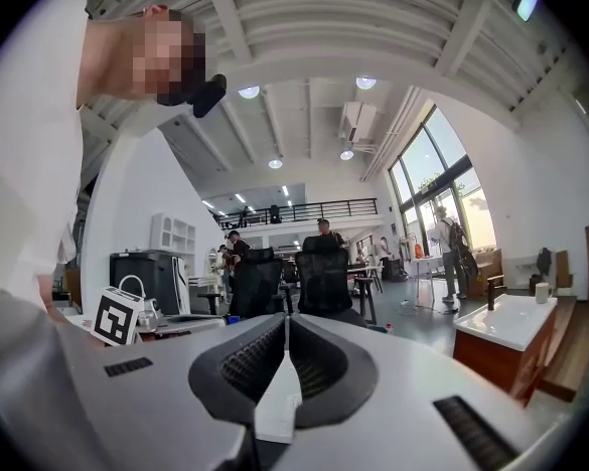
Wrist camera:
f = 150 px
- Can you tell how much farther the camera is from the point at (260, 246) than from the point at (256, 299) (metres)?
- 5.51 metres
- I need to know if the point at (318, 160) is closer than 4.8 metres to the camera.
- no
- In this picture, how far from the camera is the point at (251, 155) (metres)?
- 6.38 metres
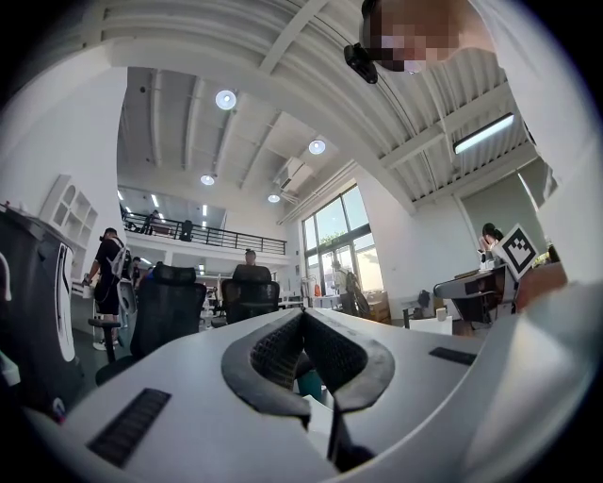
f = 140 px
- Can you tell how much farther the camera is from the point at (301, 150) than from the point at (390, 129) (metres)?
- 3.83 metres
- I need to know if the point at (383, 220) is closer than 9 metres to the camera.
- yes
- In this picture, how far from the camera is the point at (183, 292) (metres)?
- 0.88 metres
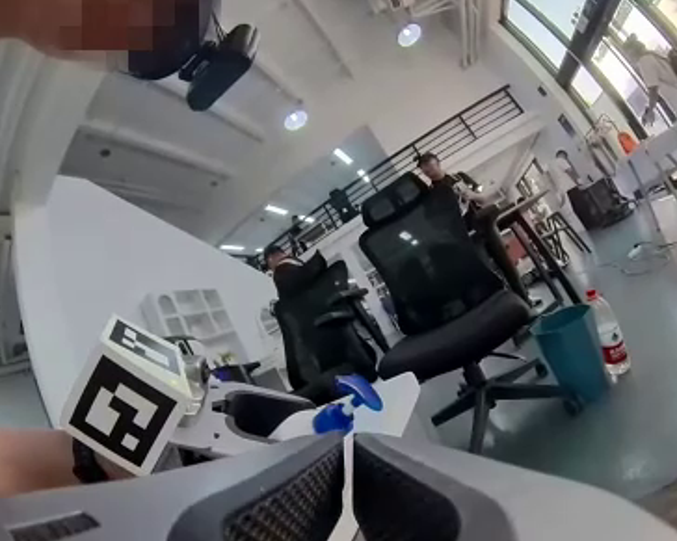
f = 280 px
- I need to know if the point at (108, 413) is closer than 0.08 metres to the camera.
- no
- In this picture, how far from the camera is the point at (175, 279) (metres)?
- 3.46 metres
